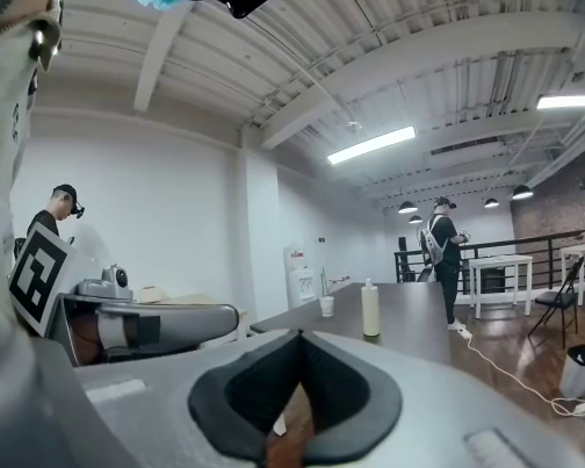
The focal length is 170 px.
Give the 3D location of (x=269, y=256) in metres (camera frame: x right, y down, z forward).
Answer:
(-0.283, 0.273, 2.164)

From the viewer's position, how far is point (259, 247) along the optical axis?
2069mm

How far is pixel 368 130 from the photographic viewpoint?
2448 millimetres

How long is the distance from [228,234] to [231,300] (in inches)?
31.26

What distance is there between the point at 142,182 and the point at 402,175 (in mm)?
5192

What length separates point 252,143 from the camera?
2.217 metres

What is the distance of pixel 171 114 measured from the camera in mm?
1577

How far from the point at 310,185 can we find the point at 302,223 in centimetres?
85.0

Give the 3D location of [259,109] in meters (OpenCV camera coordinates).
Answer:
(-0.422, -1.563, 1.967)

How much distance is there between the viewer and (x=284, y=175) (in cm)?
290.1

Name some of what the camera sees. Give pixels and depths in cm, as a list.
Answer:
- travel cup (370, 309): 53.3 cm

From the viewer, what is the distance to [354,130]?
1763mm

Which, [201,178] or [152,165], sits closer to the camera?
[152,165]

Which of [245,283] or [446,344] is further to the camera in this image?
[245,283]

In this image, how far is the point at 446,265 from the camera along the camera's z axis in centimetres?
153.2

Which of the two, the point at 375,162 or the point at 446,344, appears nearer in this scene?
the point at 446,344

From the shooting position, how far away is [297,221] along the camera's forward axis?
9.712 ft

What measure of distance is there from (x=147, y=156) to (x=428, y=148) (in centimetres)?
386.3
